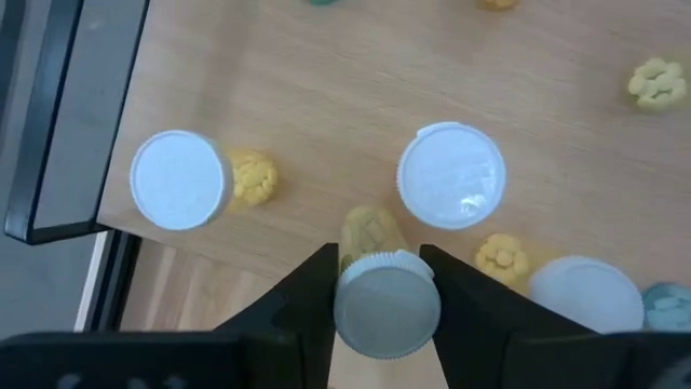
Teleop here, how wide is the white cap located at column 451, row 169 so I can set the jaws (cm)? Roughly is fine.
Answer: Looks like 3 centimetres.
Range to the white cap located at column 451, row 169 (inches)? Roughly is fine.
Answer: Roughly 3 inches from the viewpoint.
